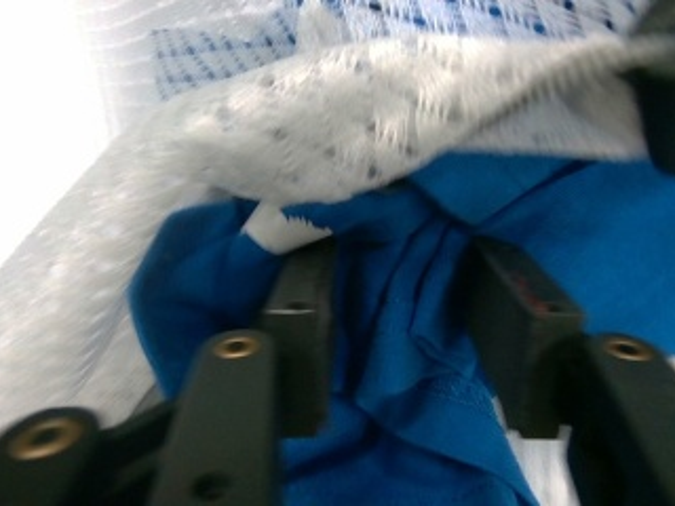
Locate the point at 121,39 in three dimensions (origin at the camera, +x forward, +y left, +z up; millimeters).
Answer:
(193, 89, 89)

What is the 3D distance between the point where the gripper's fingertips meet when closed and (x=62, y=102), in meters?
0.151

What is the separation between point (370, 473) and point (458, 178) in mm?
64

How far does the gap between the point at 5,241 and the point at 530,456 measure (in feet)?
0.556

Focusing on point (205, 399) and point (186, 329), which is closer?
point (205, 399)

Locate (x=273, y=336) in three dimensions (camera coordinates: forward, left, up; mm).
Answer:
(69, 10, -13)

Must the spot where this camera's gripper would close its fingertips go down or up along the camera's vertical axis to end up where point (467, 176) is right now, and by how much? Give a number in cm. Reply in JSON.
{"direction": "up", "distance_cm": 2.3}

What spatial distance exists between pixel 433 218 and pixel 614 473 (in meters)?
0.054

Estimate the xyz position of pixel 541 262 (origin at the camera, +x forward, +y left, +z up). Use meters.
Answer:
(0.098, -0.045, -0.002)

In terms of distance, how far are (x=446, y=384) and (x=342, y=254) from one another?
35 mm

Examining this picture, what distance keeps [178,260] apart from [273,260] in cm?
1.9

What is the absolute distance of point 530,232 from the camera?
9.6 centimetres

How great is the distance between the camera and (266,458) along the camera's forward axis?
48 millimetres

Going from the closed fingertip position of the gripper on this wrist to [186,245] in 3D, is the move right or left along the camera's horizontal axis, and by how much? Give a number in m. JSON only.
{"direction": "left", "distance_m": 0.045}

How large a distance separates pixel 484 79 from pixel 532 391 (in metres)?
0.048

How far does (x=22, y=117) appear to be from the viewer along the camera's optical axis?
0.175 metres

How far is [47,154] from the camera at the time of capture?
16.8 cm

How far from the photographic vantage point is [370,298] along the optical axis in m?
0.097

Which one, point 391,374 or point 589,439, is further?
point 391,374

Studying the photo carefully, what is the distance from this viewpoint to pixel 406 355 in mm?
94

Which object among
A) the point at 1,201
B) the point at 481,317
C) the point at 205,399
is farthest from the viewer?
the point at 1,201

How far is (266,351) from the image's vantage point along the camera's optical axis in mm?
65

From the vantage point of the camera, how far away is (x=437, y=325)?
3.72 inches

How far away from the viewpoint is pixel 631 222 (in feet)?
0.311

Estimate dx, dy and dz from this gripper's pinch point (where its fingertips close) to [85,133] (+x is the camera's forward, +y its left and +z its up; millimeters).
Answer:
(59, 107, 51)

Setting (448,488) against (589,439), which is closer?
(589,439)

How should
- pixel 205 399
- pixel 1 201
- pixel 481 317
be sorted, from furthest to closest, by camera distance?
pixel 1 201, pixel 481 317, pixel 205 399
